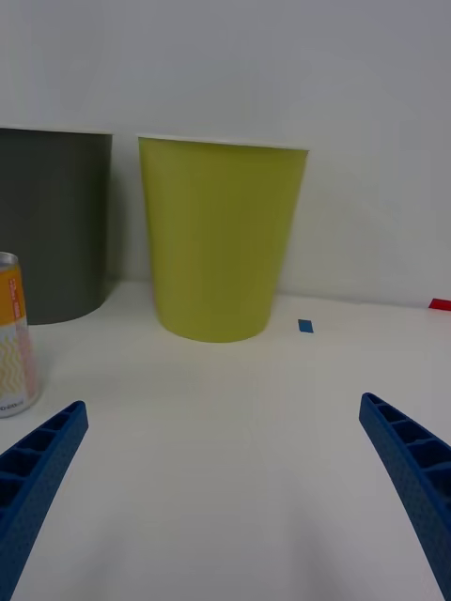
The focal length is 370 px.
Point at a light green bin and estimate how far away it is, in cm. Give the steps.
Location: (220, 240)
Edges: (207, 341), (223, 142)
Apparent size = √((223 - 207)² + (341 - 142)²) = 200 px
Physical size ≈ 22.8 cm
Depth = focal length · physical size / apparent size = 370 · 22.8 / 200 = 42.2 cm
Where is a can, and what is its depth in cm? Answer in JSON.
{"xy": [17, 338], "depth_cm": 29.4}
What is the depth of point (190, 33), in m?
0.462
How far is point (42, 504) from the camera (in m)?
0.106
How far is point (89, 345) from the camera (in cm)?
43.1
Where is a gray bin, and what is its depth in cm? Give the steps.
Location: (53, 226)
Edges: (55, 131), (55, 322)
Apparent size = 322 - 131 = 191 px
Physical size ≈ 22.7 cm
Depth = focal length · physical size / apparent size = 370 · 22.7 / 191 = 44.0 cm
